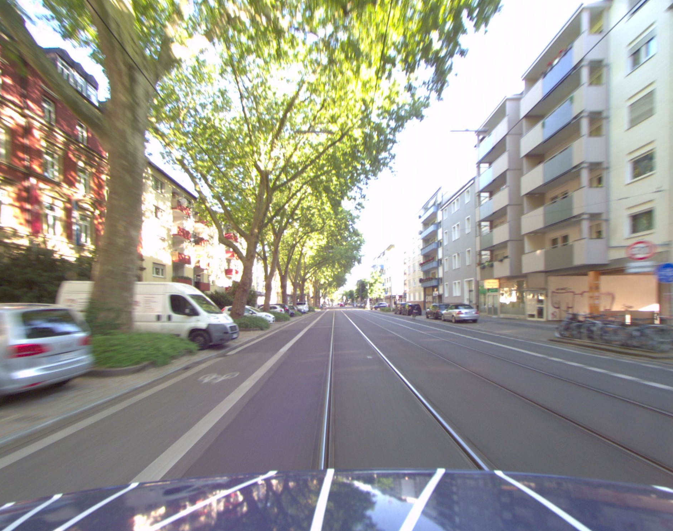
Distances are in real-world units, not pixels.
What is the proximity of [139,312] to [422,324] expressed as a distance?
58.9ft

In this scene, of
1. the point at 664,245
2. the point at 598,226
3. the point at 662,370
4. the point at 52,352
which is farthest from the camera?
the point at 598,226

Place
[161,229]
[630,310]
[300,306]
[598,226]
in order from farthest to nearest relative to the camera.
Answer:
[300,306] → [161,229] → [630,310] → [598,226]

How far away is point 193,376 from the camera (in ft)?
25.5

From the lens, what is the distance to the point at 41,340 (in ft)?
17.4

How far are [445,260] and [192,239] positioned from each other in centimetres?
3247

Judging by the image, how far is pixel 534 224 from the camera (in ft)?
74.8

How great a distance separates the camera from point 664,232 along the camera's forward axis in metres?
15.4

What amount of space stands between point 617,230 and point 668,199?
2.78 meters

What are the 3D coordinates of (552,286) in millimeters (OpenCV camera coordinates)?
(15166, 1570, 23262)

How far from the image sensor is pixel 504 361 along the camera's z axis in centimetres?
879

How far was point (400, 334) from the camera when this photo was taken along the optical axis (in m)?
16.1

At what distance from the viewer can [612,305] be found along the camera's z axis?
2304cm

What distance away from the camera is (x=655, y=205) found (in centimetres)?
1596

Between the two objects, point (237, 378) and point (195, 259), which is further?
point (195, 259)

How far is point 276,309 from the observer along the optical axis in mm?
33302

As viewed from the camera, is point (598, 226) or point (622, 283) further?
point (622, 283)

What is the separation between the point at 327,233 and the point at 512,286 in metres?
23.1

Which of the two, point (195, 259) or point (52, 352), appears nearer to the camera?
point (52, 352)

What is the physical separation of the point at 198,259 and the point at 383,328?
2869 cm

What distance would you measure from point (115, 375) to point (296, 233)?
36.0 m

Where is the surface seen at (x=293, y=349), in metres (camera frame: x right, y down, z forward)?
(-1.59, 3.09, 11.69)

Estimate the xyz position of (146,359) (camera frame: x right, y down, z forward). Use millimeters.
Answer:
(-4627, 2289, 7601)
